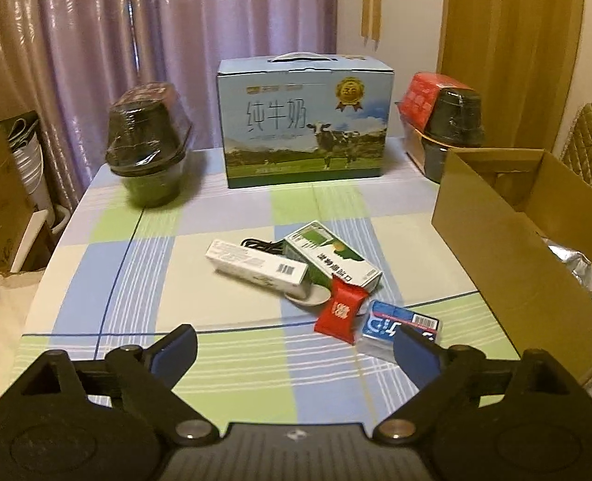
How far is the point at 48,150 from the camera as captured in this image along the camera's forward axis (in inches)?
48.22

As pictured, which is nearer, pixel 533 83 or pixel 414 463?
pixel 414 463

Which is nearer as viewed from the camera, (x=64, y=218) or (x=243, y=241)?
(x=243, y=241)

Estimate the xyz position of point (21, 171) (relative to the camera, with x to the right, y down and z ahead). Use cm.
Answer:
(-108.3, -27.8, 103.4)

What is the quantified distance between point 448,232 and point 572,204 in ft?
0.73

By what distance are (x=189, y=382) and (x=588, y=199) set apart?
22.82 inches

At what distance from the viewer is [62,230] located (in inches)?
51.03

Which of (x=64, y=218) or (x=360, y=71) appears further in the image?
(x=64, y=218)

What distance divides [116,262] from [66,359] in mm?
408

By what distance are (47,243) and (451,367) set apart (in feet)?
4.79

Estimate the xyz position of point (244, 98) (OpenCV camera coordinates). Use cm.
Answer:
(-7.5, -21.0, 47.9)

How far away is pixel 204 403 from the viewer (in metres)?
0.30

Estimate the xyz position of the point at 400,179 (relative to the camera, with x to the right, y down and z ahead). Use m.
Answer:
(0.190, -0.112, 0.607)

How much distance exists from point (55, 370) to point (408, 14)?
37.41 inches

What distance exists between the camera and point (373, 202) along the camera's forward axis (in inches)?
21.64

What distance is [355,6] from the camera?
98.5 cm

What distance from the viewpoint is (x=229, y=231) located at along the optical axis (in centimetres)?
49.4

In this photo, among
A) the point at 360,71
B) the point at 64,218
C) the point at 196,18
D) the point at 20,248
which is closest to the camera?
the point at 360,71

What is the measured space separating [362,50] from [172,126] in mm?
838

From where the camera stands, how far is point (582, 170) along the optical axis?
0.69m

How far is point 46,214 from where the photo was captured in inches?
44.36

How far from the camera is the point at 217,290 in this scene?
16.10 inches

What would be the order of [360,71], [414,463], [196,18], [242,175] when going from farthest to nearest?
[196,18] → [242,175] → [360,71] → [414,463]
